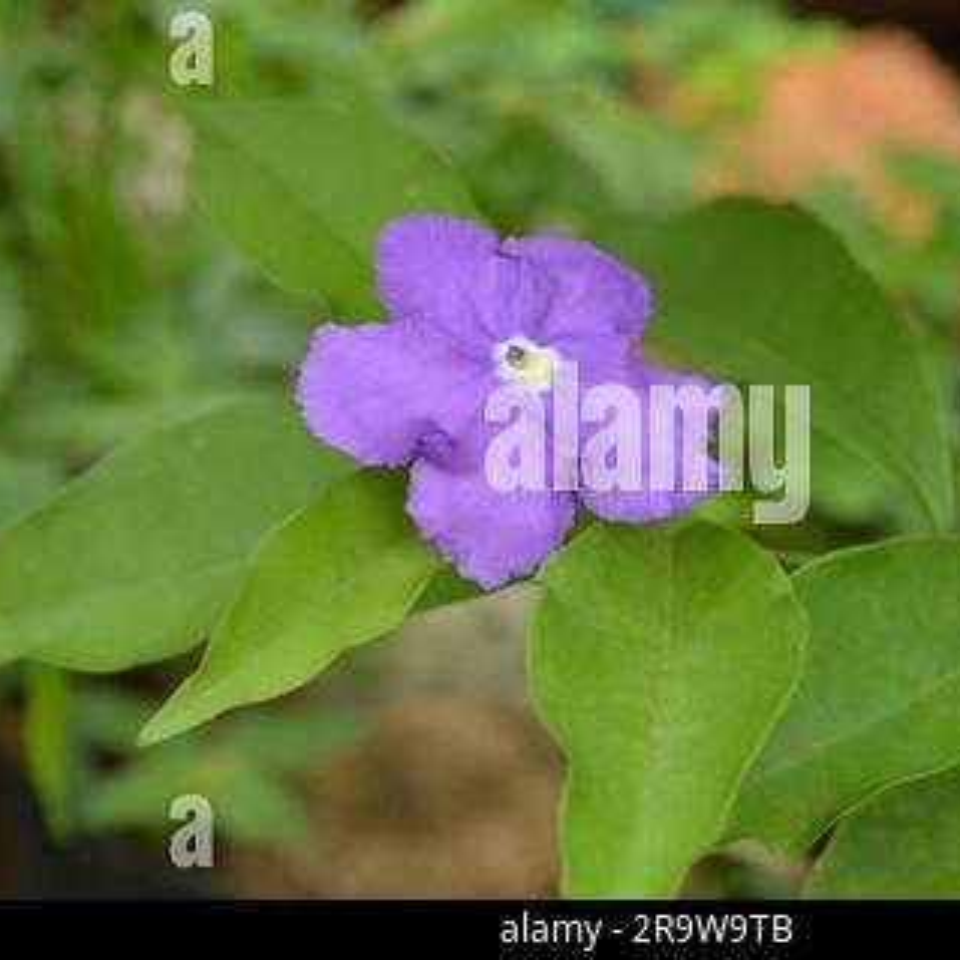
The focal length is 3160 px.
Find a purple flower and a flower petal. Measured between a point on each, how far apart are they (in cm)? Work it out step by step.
Purple flower: pixel (473, 356), depth ≈ 30.7 cm
Flower petal: pixel (386, 392), depth ≈ 29.7 cm
Offset across the image ≈ 0.9 cm
Depth offset = 30.7 - 29.7 = 1.0 cm
Distance = sqrt(offset across the image^2 + depth offset^2) = sqrt(0.9^2 + 1.0^2) = 1.3 cm
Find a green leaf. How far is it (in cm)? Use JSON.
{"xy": [925, 672], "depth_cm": 30.4}
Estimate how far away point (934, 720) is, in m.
0.300
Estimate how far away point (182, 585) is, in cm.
31.0
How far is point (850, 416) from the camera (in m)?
0.334
